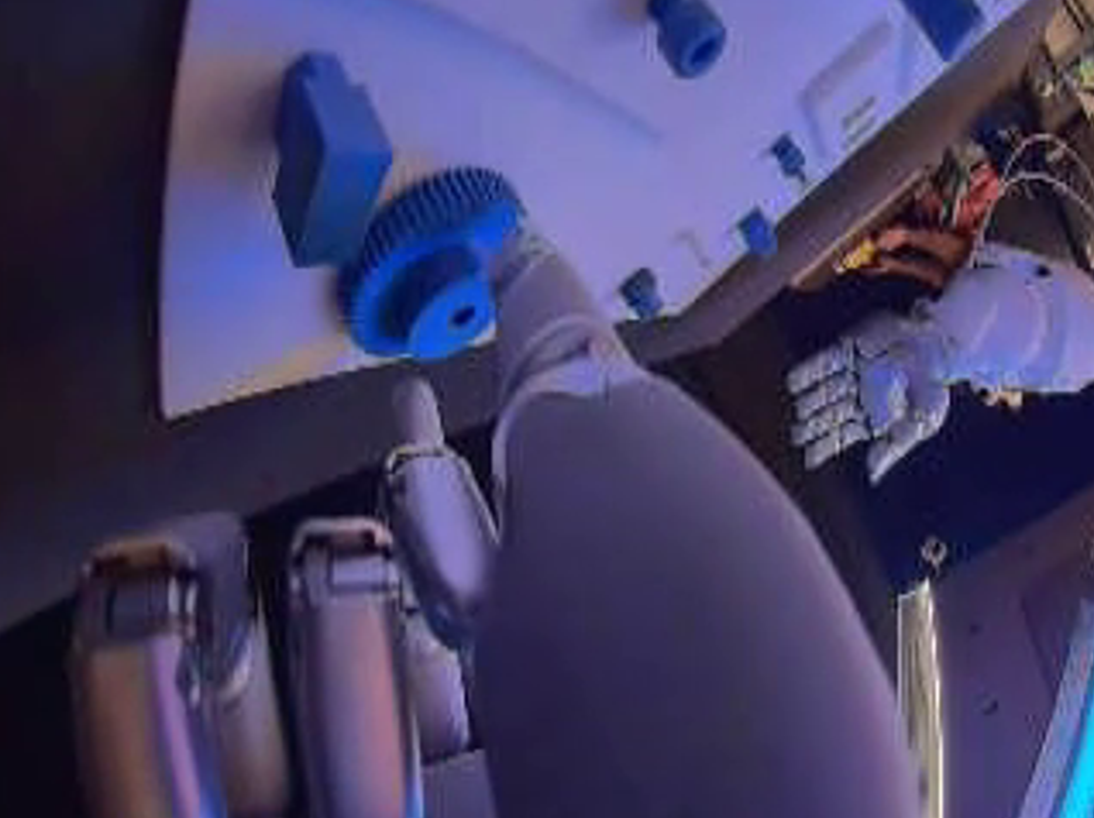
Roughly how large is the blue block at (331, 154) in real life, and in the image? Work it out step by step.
Real size ≈ 3.0 cm
Edge pixels: (331, 56), (331, 266)
Apparent size = 266 - 56 = 210 px
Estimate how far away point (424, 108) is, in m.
0.09
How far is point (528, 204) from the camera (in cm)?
14.2
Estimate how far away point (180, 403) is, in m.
0.11
